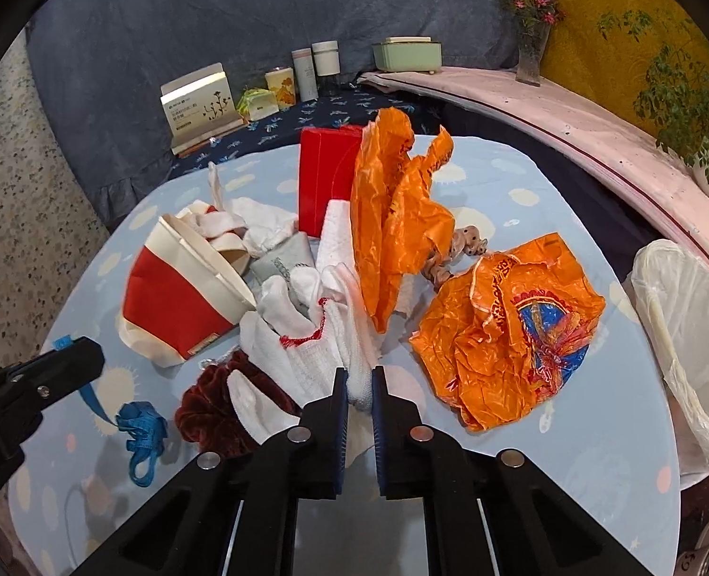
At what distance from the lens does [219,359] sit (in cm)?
17.9

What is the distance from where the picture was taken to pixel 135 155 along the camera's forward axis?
2.102 feet

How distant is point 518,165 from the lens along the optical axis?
316 mm

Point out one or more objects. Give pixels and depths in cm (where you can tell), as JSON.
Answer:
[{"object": "blue ribbon", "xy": [139, 430]}, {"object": "table", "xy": [572, 484], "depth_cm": 9.5}, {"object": "lined bin", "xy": [681, 328]}, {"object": "white cloth", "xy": [307, 361], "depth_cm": 13.3}]

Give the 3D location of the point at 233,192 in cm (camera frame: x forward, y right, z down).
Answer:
(33.8, -15.4, -12.3)

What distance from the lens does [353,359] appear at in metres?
0.127

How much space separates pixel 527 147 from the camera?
491 mm

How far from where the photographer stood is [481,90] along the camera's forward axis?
461 mm

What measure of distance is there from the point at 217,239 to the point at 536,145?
1.942 ft

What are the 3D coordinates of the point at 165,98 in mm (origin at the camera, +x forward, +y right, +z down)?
(593, -554, -566)

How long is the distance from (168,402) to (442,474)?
0.600 feet

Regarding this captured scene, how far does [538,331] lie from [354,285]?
11.3 centimetres

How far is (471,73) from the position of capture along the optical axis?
2.423 ft

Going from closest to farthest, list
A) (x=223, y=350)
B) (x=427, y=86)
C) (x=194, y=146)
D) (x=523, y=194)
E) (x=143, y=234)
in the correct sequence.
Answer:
(x=223, y=350) → (x=523, y=194) → (x=143, y=234) → (x=427, y=86) → (x=194, y=146)

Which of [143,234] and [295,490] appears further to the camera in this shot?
[143,234]

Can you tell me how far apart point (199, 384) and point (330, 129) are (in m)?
0.178

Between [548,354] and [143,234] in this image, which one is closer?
[548,354]

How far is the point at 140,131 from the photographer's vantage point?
61.2 cm
